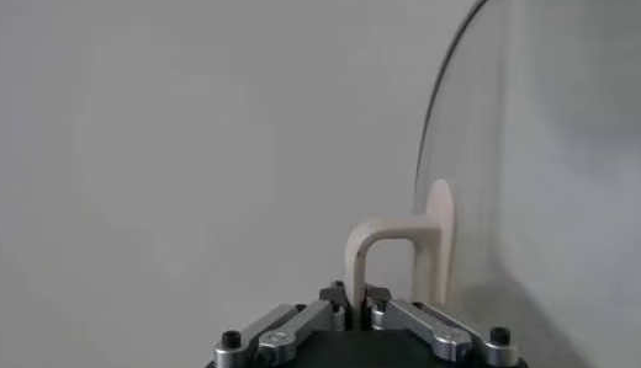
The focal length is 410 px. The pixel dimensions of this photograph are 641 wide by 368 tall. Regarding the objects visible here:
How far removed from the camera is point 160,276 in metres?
0.661

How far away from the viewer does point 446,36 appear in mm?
563

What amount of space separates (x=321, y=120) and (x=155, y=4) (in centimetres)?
27.6

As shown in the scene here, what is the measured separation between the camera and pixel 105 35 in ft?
1.908

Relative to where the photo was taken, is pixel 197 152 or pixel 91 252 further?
pixel 91 252

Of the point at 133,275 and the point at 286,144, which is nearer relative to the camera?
the point at 286,144

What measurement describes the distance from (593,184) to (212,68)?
1.593ft

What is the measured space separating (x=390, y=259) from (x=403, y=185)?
121 millimetres

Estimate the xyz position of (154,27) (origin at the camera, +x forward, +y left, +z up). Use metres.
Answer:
(0.576, 0.230, 0.217)

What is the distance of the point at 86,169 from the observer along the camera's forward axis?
0.627m

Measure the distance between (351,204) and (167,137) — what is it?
0.963ft

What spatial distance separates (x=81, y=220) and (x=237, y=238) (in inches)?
9.79

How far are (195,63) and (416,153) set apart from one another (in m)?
0.342

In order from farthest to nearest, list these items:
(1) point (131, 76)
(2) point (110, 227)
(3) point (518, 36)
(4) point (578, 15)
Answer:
1. (2) point (110, 227)
2. (1) point (131, 76)
3. (3) point (518, 36)
4. (4) point (578, 15)

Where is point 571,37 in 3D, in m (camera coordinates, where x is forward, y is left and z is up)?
(0.381, -0.236, 0.138)

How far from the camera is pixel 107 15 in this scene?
576 mm

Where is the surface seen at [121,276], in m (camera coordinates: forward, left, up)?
(0.664, 0.326, -0.152)

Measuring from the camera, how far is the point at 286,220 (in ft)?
2.067

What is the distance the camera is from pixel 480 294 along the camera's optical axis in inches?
24.72

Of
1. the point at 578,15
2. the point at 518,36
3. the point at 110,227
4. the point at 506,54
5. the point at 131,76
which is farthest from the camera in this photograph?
the point at 110,227

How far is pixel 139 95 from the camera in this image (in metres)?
0.598

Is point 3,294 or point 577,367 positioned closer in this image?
point 577,367

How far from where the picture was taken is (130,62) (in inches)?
23.17
